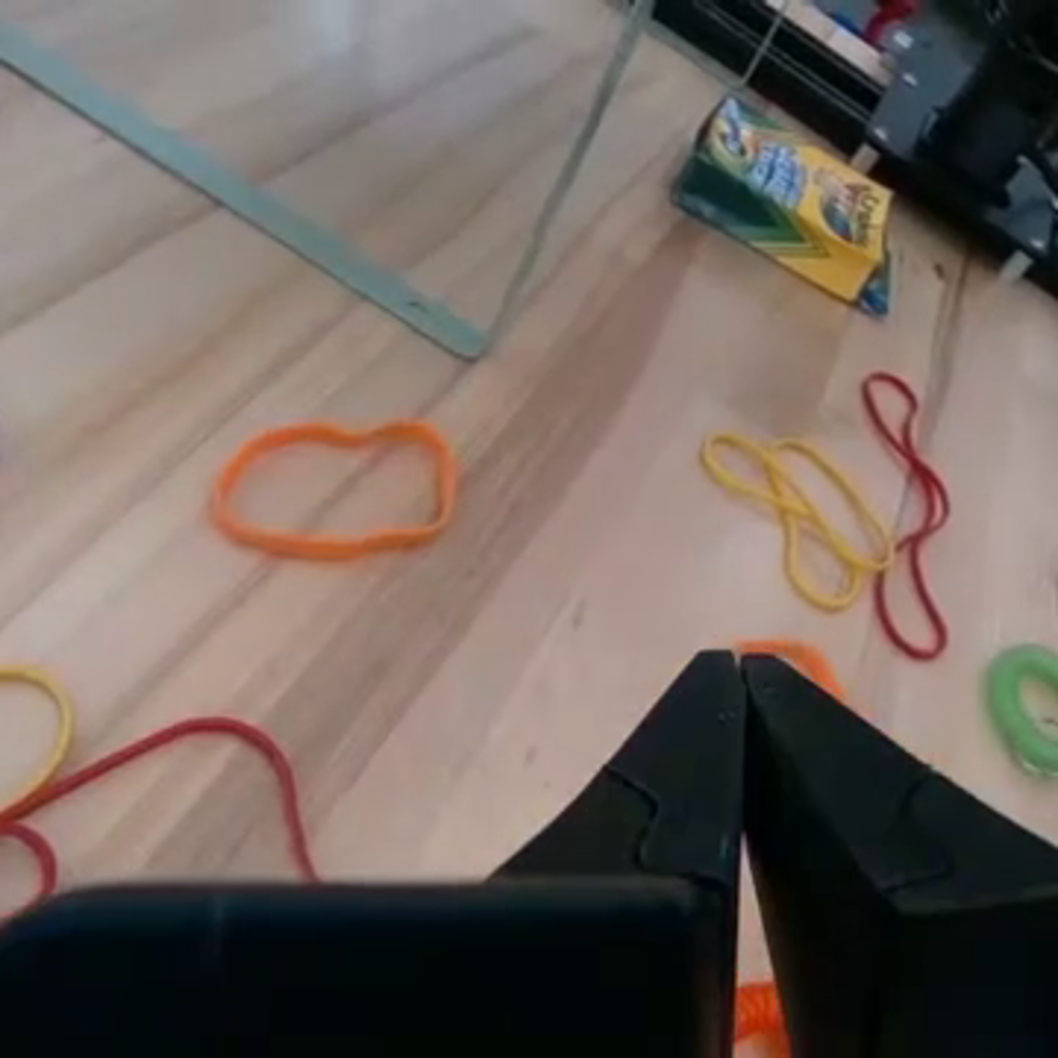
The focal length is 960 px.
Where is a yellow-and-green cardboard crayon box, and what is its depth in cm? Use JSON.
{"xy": [768, 186], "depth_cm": 43.8}
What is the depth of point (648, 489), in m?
0.319
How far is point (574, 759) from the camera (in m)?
0.248
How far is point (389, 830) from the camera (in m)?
0.217
